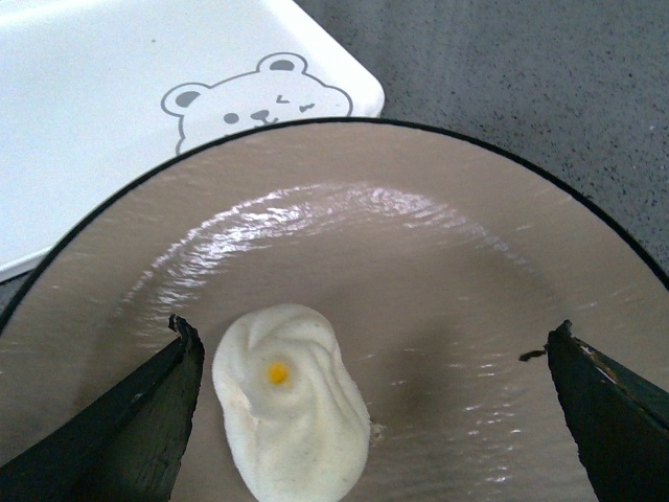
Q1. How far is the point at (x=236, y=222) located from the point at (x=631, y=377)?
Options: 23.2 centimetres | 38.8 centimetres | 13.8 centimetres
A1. 13.8 centimetres

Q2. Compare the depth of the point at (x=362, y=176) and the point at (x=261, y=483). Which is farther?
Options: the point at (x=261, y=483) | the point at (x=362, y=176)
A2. the point at (x=362, y=176)

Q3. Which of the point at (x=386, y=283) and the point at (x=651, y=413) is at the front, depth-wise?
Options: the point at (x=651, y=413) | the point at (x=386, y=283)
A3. the point at (x=651, y=413)

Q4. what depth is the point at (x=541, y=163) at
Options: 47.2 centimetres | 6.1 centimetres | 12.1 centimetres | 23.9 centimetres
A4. 23.9 centimetres

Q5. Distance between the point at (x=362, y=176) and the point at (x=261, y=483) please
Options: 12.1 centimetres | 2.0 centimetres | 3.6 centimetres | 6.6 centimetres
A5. 12.1 centimetres

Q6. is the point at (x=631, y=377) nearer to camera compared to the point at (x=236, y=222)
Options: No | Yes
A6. Yes

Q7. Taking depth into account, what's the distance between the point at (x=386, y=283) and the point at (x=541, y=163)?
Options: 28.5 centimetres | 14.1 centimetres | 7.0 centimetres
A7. 14.1 centimetres

